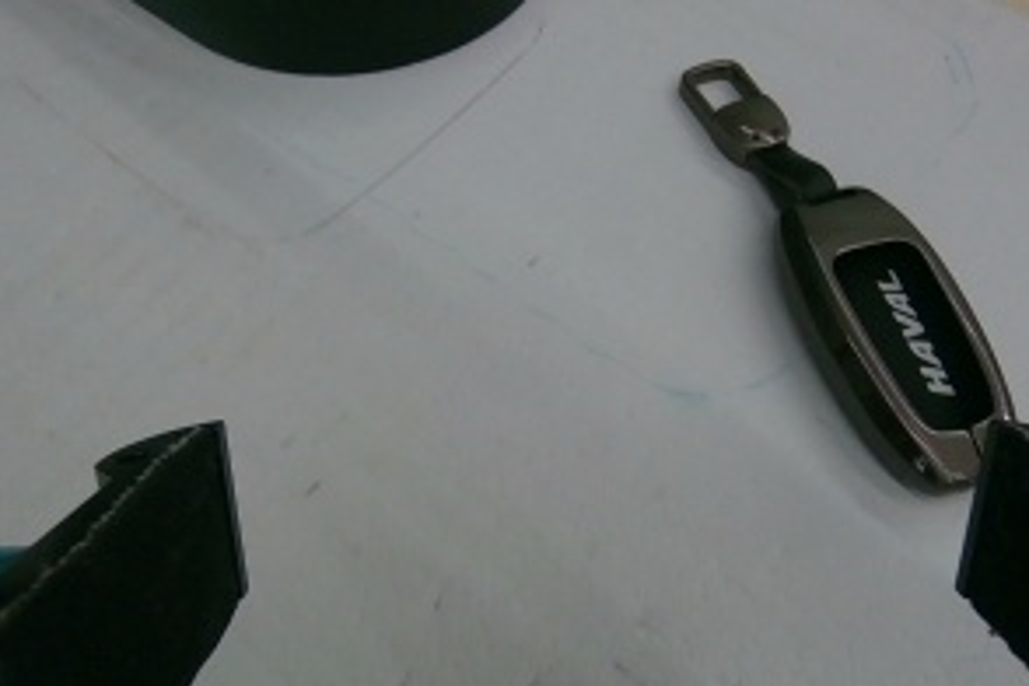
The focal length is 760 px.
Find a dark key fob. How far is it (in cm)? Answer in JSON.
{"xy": [887, 320], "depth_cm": 19.0}
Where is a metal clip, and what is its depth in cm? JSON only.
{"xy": [747, 124], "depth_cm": 22.8}
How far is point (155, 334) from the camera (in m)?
0.206
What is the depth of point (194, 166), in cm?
23.1
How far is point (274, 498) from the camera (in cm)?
18.6
